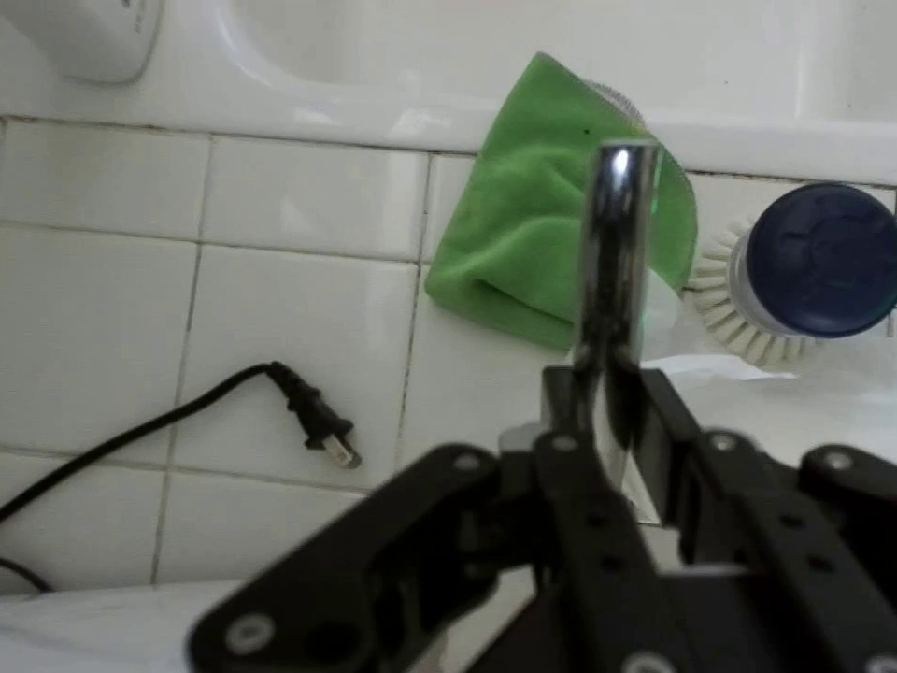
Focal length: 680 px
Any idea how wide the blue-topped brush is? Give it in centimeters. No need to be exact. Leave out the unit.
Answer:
6
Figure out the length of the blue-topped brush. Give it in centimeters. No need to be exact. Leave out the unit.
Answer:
9
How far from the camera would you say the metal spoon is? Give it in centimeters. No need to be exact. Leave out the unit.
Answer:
17
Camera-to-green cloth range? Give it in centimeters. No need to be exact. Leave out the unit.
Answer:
31
